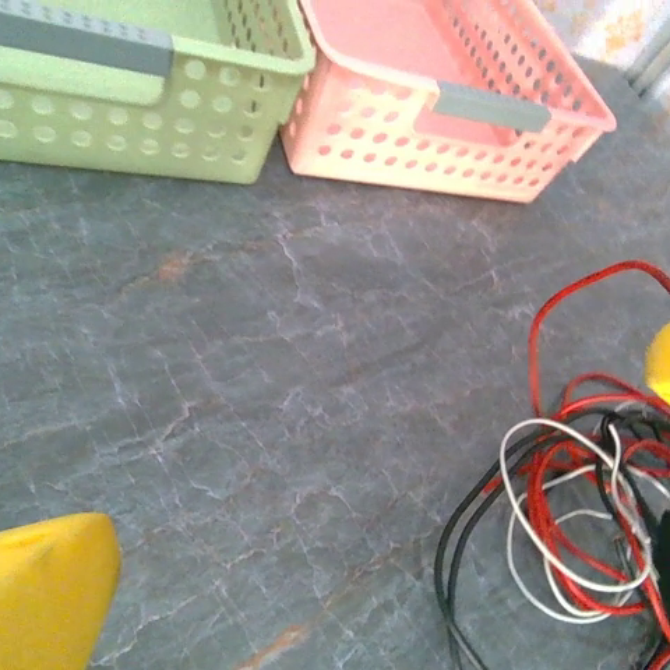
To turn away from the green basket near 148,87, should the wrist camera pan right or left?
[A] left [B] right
B
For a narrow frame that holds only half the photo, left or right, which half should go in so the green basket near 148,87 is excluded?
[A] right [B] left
A
